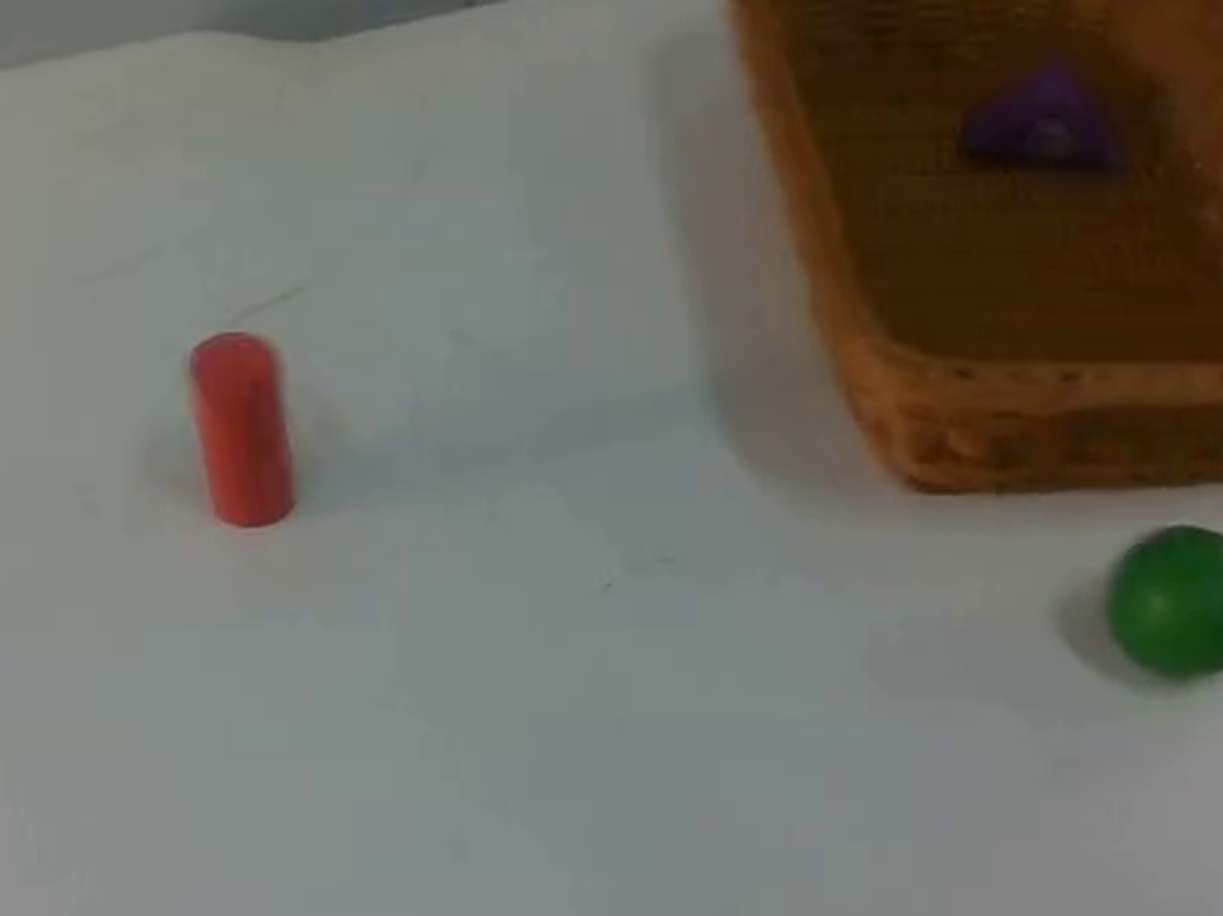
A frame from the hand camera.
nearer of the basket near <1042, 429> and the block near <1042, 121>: The basket.
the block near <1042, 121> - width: 36 millimetres.
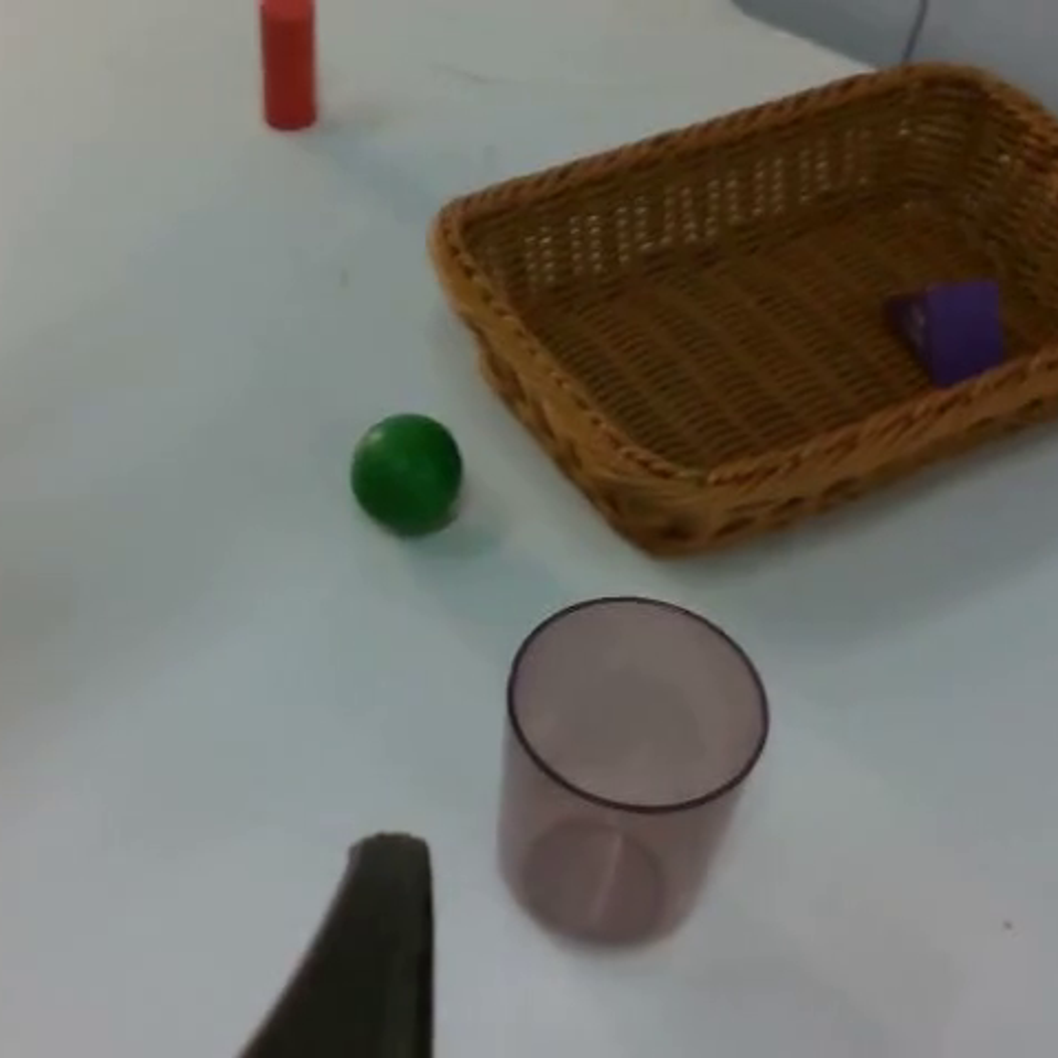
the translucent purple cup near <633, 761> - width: 63 millimetres.
